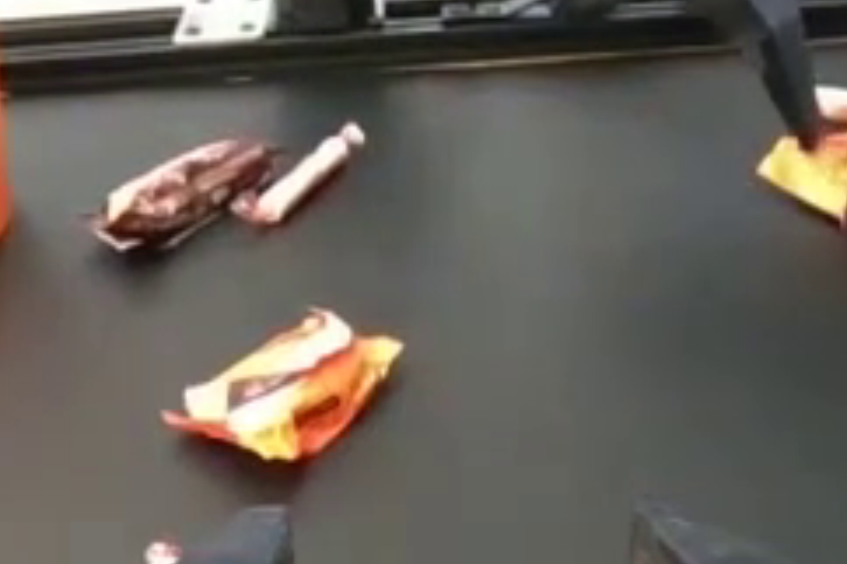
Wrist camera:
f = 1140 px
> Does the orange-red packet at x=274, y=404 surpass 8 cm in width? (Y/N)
N
